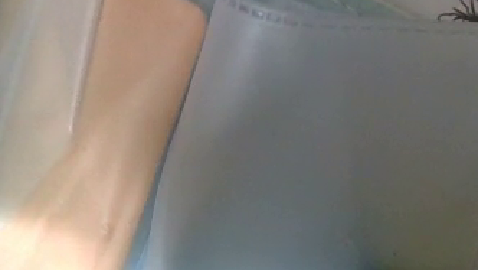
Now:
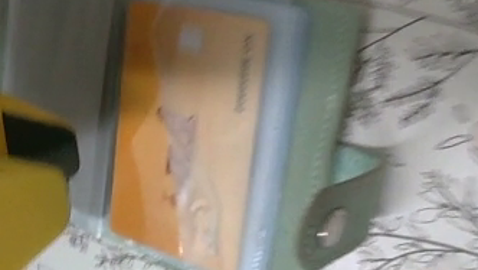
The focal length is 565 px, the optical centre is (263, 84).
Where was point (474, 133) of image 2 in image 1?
out of view
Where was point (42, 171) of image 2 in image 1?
moved
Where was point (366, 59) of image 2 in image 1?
out of view
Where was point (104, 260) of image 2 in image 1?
out of view
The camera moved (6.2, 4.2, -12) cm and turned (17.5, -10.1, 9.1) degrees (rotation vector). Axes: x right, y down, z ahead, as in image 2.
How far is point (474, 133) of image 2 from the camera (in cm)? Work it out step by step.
Same point in image 1: out of view, so can't triangulate
Depth by eye ≈ 15.3 cm
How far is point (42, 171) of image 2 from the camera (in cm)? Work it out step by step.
Same point in image 1: it moved, so can't triangulate
Depth by eye ≈ 12.7 cm
